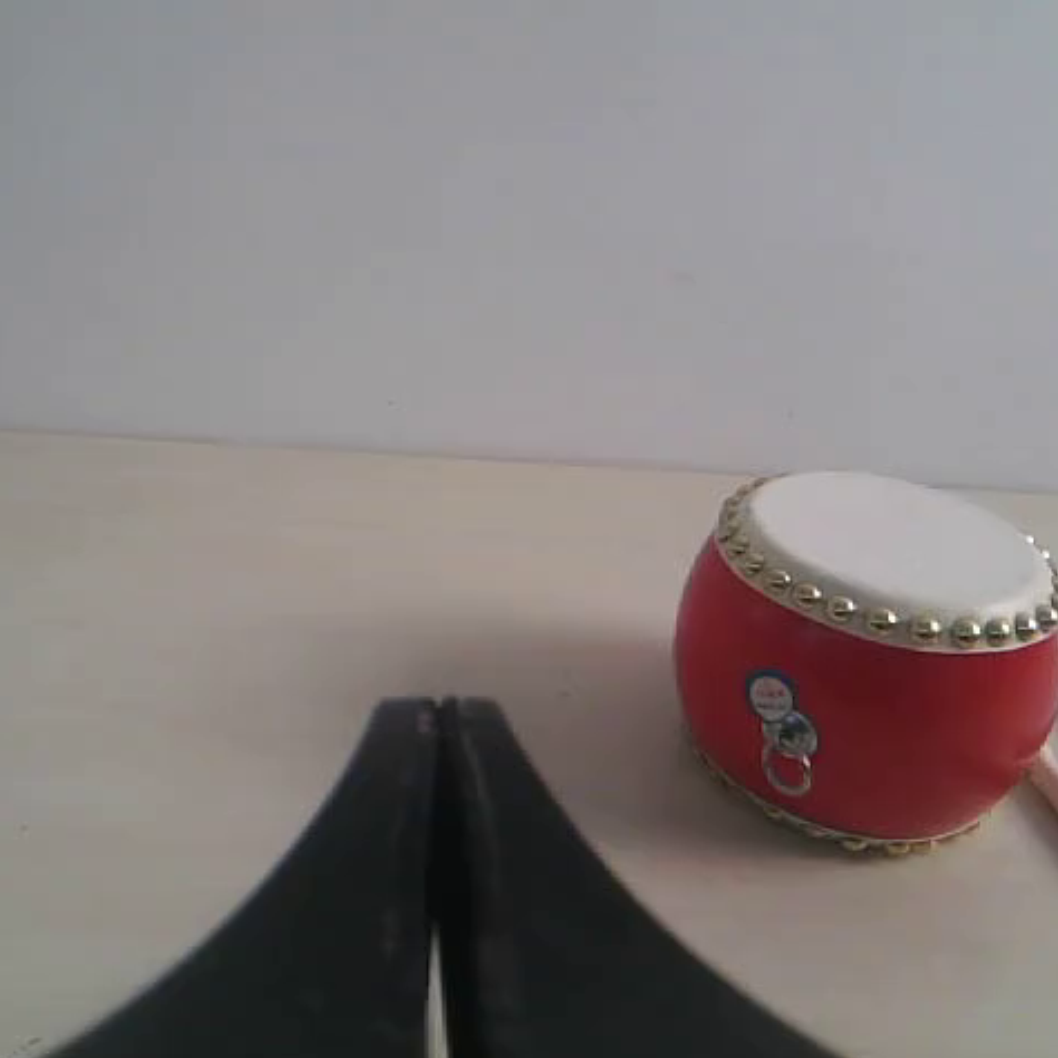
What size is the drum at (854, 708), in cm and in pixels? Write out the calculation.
True size ≈ 14.2 cm
Endpoints: (820, 836), (915, 485)
Apparent size = √((915 - 820)² + (836 - 485)²) = 364 px
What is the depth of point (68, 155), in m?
0.609
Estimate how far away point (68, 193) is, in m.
0.620
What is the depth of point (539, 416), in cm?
68.6
